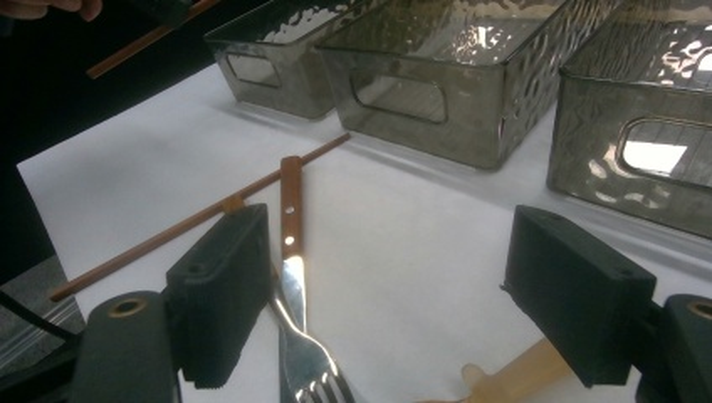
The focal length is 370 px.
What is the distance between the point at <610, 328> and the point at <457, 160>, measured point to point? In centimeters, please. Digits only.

19.9

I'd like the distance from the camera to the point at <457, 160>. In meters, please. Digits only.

0.258

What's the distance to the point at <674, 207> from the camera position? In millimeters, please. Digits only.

176

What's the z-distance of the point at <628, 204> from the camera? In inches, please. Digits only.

7.5

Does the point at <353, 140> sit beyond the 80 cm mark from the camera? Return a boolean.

false

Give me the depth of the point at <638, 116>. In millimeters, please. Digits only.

162

